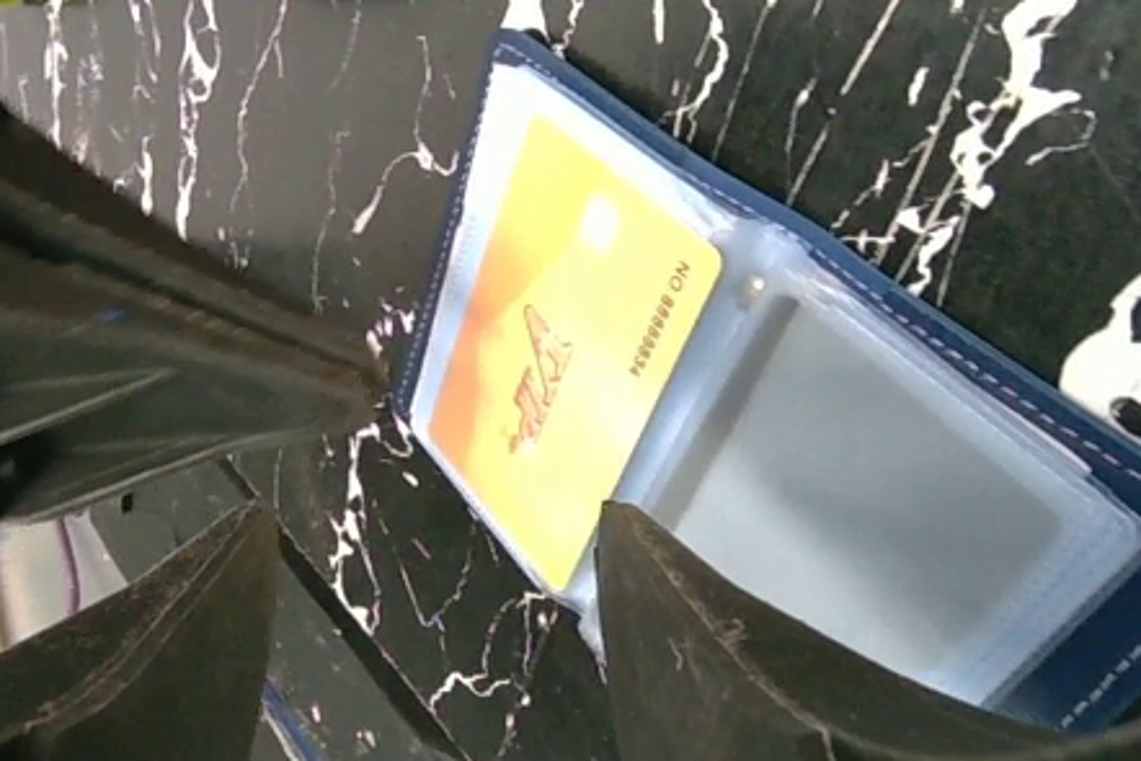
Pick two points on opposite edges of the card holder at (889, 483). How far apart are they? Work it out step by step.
True span ≈ 15.3 cm
Edges: (440, 259), (1114, 714)
Apparent span = sqrt((1114 - 440)^2 + (714 - 259)^2) = 813 px
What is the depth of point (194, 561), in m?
0.117
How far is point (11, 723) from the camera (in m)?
0.070
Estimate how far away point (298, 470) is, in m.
0.332
